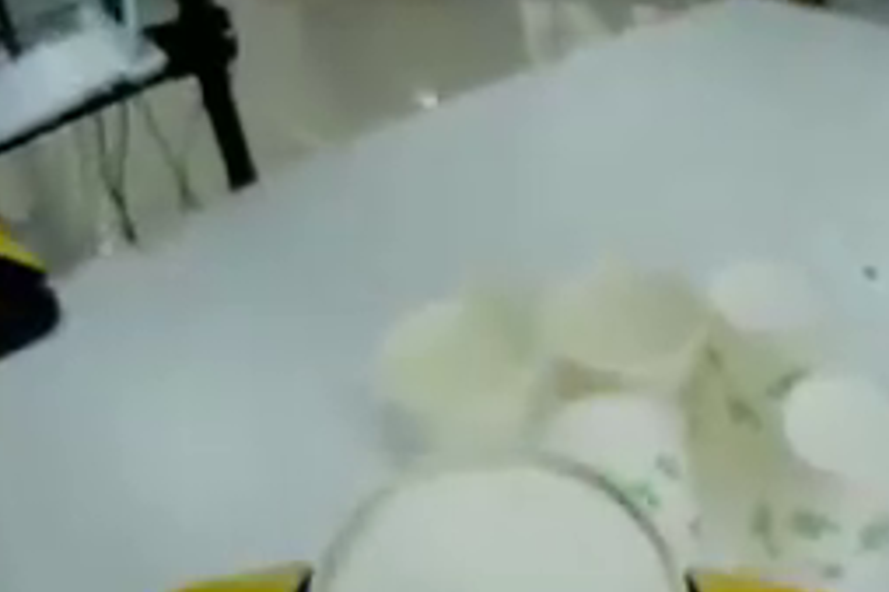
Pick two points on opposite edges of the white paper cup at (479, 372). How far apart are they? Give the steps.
Real size ~ 7.2 cm
Edge pixels: (376, 383), (546, 366)
Size in pixels = sqrt((546 - 376)**2 + (383 - 366)**2) = 171 px
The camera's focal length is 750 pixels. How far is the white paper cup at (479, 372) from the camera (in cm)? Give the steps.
Depth = focal length * real size / size in pixels = 750 * 7.2 / 171 = 31.6 cm
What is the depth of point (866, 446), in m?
0.238
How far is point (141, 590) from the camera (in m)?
0.311
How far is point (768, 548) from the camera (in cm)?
26.1
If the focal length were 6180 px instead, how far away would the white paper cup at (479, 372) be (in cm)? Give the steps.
Depth = focal length * real size / size in pixels = 6180 * 7.2 / 171 = 260.2 cm
